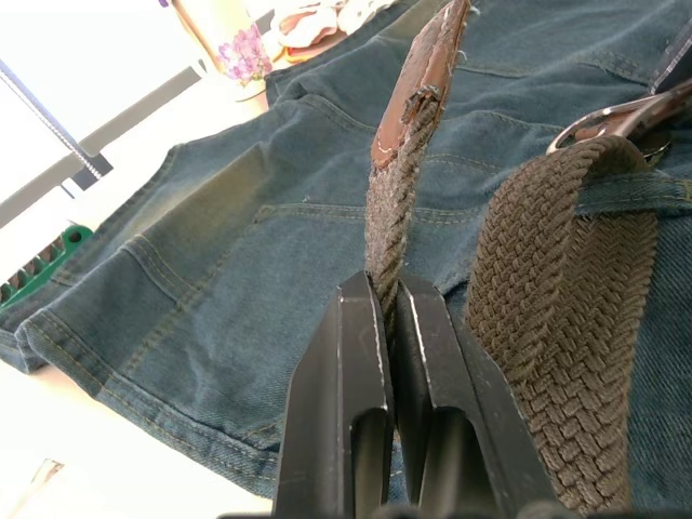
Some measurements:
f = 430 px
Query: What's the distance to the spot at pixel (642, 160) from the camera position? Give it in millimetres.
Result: From the lens, the spot at pixel (642, 160) is about 150 millimeters away.
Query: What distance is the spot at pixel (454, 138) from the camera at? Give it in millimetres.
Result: The depth at the spot at pixel (454, 138) is 248 millimeters.
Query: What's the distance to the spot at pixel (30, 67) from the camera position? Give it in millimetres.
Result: The camera sees the spot at pixel (30, 67) at a depth of 602 millimeters.
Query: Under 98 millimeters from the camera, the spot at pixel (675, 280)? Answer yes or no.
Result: No
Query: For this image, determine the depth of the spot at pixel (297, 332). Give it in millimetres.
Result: Along the camera's viewing axis, the spot at pixel (297, 332) is 201 millimeters out.
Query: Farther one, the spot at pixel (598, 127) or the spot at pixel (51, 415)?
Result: Of the spot at pixel (598, 127) and the spot at pixel (51, 415), the more distant from the viewpoint is the spot at pixel (51, 415).
